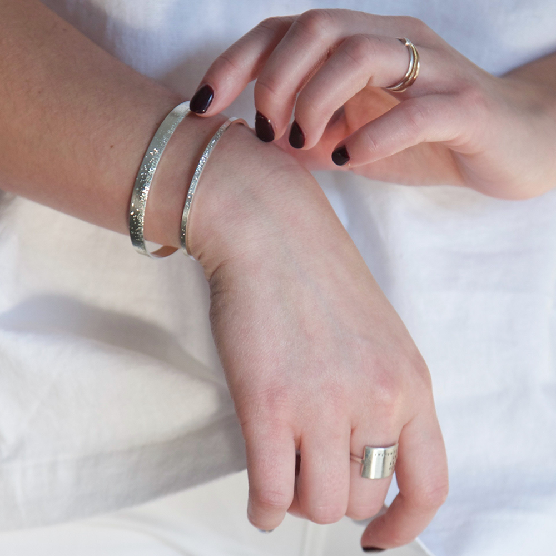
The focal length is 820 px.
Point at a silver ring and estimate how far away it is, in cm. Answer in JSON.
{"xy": [377, 461], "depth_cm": 31.9}
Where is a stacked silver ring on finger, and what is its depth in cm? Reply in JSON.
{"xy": [410, 69], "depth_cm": 32.5}
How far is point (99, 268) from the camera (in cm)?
38.3
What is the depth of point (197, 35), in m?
0.362
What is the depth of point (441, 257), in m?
0.409
